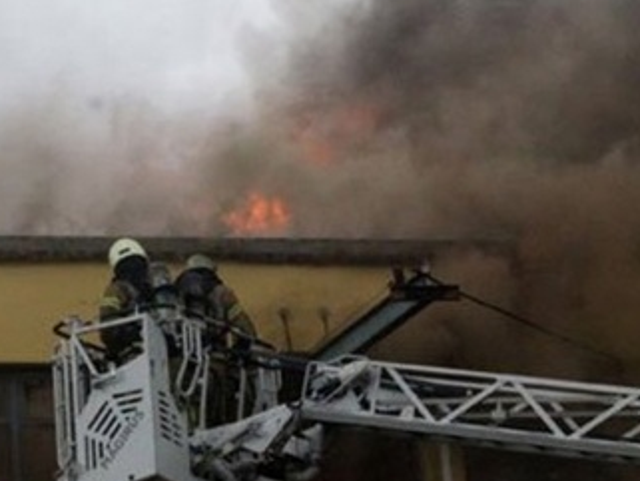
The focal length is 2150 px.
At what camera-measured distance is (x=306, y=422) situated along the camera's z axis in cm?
1498

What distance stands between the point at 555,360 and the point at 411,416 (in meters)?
4.84

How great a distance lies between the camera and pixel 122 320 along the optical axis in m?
15.0

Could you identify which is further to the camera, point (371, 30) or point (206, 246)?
point (371, 30)

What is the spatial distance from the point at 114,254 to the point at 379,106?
643cm

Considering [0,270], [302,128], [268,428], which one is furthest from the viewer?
[302,128]

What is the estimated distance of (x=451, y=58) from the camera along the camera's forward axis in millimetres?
21934

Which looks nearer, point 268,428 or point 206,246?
point 268,428

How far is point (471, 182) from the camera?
20.1 metres

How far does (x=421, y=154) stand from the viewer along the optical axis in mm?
20956

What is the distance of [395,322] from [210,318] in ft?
9.69

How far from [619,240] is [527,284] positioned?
0.92 meters

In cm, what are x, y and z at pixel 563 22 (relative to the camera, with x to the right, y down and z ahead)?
(244, -218, 2171)

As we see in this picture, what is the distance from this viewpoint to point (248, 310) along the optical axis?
755 inches

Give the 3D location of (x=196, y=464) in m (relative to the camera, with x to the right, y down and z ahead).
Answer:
(-0.84, 1.52, 14.65)

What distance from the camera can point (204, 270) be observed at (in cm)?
1571

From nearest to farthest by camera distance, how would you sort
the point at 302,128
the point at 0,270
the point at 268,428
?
the point at 268,428, the point at 0,270, the point at 302,128

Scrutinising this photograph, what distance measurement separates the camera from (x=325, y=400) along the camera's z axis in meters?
15.0

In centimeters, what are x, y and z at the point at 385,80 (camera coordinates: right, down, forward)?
(68, -165, 2232)

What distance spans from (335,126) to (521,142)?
238 centimetres

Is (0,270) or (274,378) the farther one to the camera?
(0,270)

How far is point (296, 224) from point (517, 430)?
6615mm

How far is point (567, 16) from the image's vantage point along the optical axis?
71.5 feet
